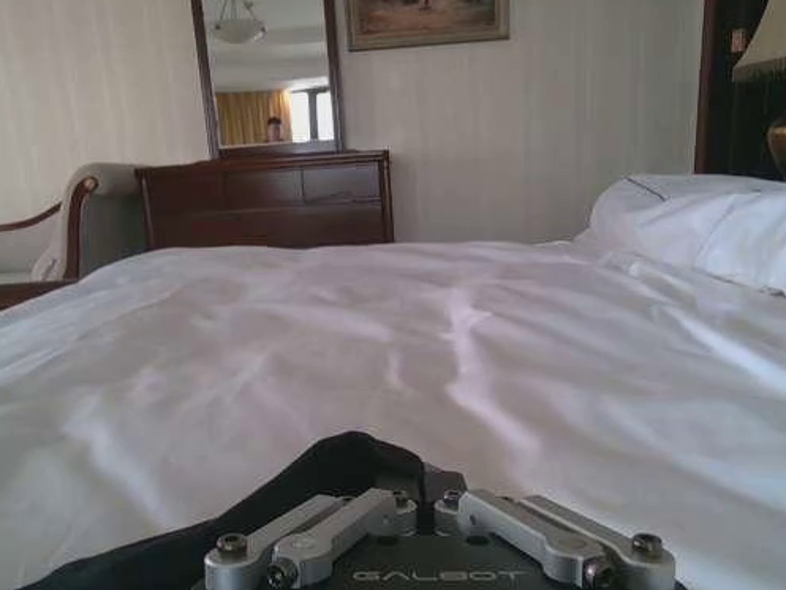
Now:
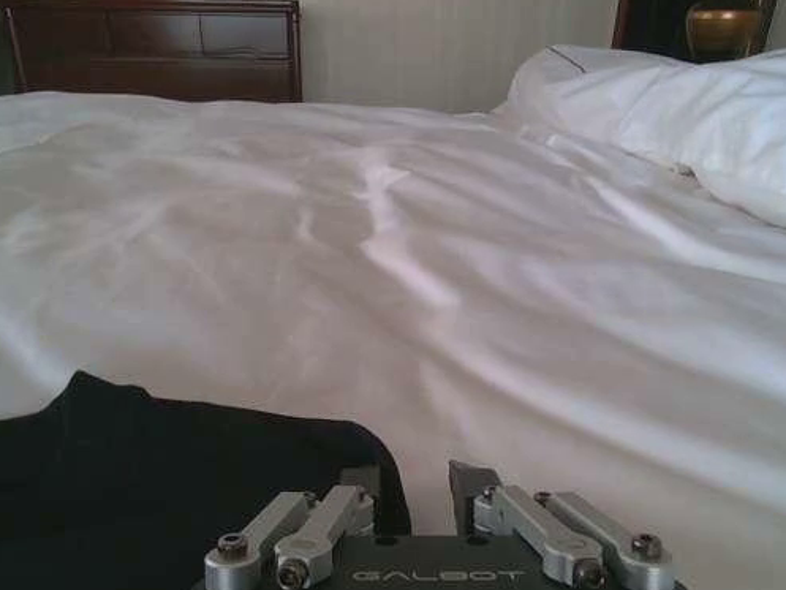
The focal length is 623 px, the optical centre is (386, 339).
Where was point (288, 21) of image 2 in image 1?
[379, 168]
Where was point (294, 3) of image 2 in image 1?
[385, 153]
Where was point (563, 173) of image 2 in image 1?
[644, 305]
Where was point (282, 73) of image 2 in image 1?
[374, 213]
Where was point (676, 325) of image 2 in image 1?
[765, 464]
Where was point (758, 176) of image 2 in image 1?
out of view
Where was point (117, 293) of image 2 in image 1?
[226, 443]
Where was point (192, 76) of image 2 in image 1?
[294, 222]
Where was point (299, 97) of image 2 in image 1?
[391, 233]
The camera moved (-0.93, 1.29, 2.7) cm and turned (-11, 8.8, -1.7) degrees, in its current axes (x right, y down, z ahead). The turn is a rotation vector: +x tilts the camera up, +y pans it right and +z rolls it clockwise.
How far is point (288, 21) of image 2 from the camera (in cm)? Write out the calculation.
In image 1: (379, 168)
Lens distortion: small
Without the rotation = (379, 168) rotated by (11, -8.8, 1.7) degrees = (285, 25)
Shift in y = 25 − 21 = 4 px, too small to triangulate
Depth by eye ≈ 248.3 cm
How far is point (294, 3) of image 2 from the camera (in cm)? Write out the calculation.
In image 1: (385, 153)
Lens distortion: small
Without the rotation = (385, 153) rotated by (11, -8.8, 1.7) degrees = (292, 8)
Shift in y = 8 − 3 = 5 px, too small to triangulate
Depth by eye ≈ 245.9 cm
